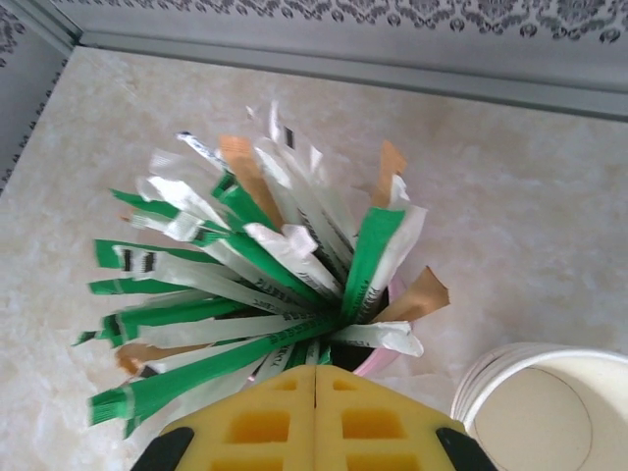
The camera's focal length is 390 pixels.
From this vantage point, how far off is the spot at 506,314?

Approximately 31.5cm

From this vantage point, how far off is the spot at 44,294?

Approximately 47.2cm

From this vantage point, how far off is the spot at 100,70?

Approximately 54.9cm

